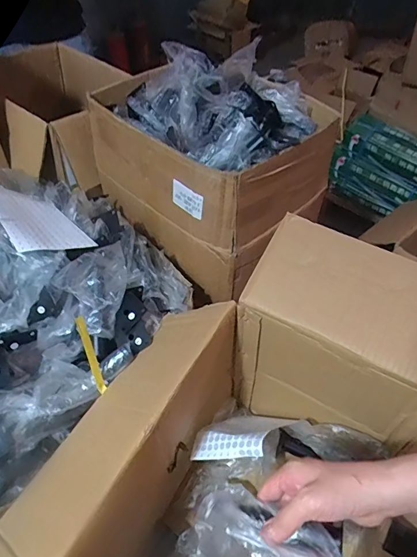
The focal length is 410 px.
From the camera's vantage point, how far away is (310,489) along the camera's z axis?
0.375 m

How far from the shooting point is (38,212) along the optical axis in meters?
0.683

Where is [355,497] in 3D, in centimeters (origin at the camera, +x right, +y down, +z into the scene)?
(13.3, 19.7, 36.9)

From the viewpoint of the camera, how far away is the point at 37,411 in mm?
521

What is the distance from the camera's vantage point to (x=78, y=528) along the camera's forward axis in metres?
0.394

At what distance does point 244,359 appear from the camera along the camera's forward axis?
661 mm

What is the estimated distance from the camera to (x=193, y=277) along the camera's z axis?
0.817m

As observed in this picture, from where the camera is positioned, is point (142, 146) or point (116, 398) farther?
point (142, 146)

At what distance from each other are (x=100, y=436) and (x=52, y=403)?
0.292 feet

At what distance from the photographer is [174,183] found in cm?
69.1

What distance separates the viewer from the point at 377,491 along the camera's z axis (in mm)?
368

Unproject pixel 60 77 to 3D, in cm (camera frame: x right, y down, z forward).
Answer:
(-42.6, -57.7, 117.6)

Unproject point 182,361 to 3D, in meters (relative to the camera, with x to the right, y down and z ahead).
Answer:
(-0.032, 0.101, 0.498)

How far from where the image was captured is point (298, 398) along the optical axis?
2.217ft

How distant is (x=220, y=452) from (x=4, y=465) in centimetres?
28.0

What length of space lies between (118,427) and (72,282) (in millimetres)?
241

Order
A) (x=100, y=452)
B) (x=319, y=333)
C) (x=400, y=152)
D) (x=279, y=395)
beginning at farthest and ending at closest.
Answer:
(x=400, y=152)
(x=279, y=395)
(x=319, y=333)
(x=100, y=452)

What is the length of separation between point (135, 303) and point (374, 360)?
1.154ft

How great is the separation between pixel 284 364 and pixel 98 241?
14.21 inches

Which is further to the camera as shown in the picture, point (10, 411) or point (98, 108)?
point (98, 108)

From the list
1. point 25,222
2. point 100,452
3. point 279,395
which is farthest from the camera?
point 279,395

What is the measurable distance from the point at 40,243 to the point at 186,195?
0.243 meters

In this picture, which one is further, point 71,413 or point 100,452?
point 71,413
